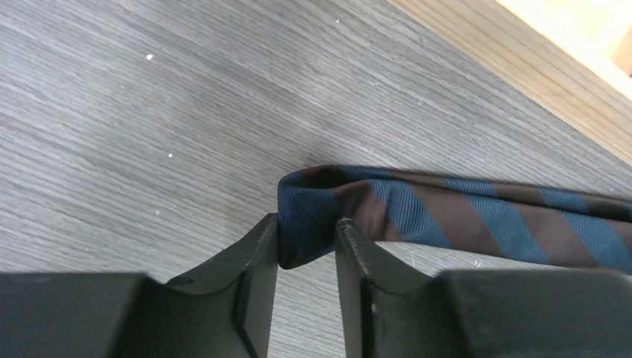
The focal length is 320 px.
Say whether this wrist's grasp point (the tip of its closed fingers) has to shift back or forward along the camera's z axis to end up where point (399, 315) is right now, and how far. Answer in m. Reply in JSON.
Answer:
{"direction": "back", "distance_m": 0.102}

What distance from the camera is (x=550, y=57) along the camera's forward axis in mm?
129

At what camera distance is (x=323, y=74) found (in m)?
0.157

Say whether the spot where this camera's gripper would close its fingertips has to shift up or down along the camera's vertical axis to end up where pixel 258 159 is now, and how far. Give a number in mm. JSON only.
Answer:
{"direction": "up", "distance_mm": 30}

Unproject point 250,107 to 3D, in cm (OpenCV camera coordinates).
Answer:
(-3.0, -3.7, 15.6)

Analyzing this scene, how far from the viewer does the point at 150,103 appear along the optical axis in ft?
0.492

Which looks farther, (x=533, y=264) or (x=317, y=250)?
(x=533, y=264)

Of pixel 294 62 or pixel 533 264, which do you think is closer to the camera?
pixel 294 62

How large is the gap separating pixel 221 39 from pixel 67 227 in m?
0.119

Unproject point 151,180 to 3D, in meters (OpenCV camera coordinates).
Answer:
(-0.079, -0.001, 0.158)

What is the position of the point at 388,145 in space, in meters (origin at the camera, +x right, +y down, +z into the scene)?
(0.040, -0.020, 0.170)

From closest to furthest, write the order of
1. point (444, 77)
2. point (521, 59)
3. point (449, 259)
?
point (521, 59) < point (444, 77) < point (449, 259)

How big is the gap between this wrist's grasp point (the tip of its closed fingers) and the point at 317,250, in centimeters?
1.7

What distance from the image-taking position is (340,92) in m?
0.161

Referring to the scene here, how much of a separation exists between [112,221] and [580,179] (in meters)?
0.264

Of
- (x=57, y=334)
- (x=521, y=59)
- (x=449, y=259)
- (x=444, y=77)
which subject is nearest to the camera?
(x=57, y=334)

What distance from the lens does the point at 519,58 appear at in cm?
14.1

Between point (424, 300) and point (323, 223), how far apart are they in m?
0.117

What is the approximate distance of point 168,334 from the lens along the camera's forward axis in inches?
1.55

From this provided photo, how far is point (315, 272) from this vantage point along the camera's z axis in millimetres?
182

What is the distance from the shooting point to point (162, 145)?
15.5 centimetres

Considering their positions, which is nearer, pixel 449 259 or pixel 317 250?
pixel 317 250

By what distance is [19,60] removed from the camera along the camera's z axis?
5.46 inches

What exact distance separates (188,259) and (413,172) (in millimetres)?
129

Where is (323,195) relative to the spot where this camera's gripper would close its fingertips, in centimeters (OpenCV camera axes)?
(0.8, -1.2, 0.8)

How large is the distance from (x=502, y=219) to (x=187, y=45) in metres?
0.187

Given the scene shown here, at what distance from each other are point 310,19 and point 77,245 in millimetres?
160
